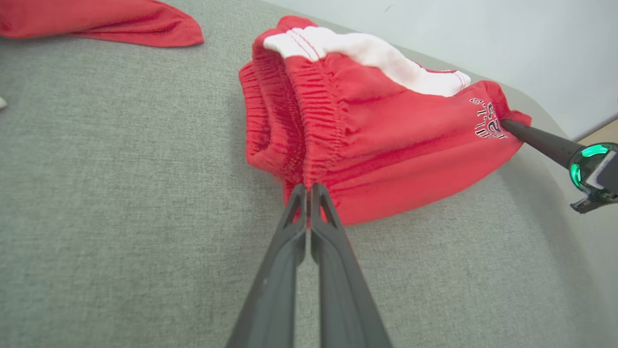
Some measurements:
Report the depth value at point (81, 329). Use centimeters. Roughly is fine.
9 centimeters

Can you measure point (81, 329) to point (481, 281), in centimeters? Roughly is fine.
22 centimeters

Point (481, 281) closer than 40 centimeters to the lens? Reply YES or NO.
YES

